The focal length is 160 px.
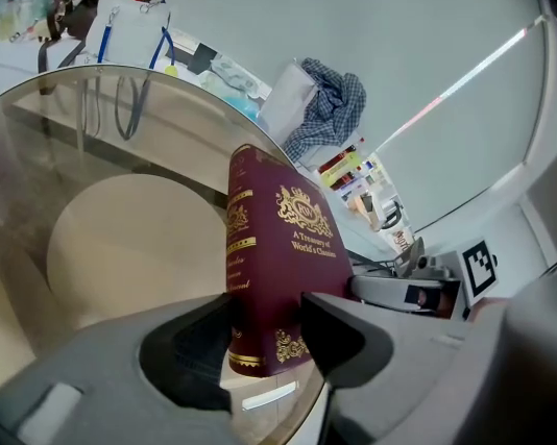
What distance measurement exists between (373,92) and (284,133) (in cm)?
43.0

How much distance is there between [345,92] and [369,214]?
74.5 centimetres

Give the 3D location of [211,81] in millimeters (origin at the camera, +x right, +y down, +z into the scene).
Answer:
(-191, -405, 343)

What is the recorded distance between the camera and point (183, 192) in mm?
413

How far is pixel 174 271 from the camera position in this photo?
0.329m

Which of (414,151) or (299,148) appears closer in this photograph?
(299,148)

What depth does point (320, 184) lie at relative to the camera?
2.151 ft

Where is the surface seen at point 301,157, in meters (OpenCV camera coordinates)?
(0.084, -0.230, 0.537)

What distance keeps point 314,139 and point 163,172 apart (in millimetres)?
520

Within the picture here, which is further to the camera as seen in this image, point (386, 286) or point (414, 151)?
point (414, 151)

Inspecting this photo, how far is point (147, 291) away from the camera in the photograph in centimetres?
27.2

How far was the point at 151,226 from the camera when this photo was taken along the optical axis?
32.8 cm

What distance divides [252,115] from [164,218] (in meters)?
0.401

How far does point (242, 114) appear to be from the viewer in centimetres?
33.4

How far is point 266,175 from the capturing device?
0.442 feet

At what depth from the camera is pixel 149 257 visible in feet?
0.990

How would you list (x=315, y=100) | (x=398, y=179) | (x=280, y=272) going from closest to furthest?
(x=280, y=272) < (x=315, y=100) < (x=398, y=179)

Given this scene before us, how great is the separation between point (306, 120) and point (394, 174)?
789 mm

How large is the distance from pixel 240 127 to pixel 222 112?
0.196 ft

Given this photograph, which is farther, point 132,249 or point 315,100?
point 315,100

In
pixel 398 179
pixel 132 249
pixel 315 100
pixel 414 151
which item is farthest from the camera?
pixel 398 179

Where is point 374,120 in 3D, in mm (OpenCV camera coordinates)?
(431, -453, 572)

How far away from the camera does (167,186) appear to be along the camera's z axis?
38.8 centimetres
